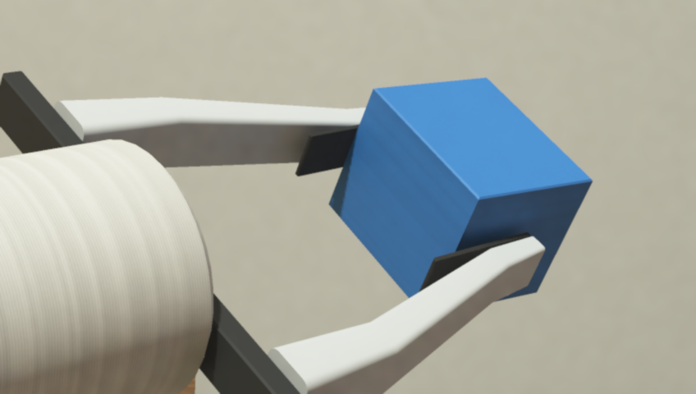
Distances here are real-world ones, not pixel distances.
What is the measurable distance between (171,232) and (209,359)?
31mm

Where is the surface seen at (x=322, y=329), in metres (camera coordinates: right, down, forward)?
(-0.057, 0.300, 3.433)

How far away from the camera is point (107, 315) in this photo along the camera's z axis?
297 mm

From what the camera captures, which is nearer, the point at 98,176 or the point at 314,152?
the point at 98,176

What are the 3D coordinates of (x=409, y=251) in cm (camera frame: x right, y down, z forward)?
(1.6, 1.4, 39.0)

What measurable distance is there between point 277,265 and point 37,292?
121.76 inches

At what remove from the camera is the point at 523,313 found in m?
3.575

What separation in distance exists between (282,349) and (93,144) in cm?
6.1

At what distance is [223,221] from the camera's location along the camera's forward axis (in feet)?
10.897

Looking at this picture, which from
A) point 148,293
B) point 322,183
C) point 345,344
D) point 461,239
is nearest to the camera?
point 148,293

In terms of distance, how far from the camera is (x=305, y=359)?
1.034 ft

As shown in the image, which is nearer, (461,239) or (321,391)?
(321,391)

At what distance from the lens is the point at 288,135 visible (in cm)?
39.4

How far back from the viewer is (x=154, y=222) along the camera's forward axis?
308 mm

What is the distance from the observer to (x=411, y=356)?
34.1 cm

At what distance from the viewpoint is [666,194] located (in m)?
3.634
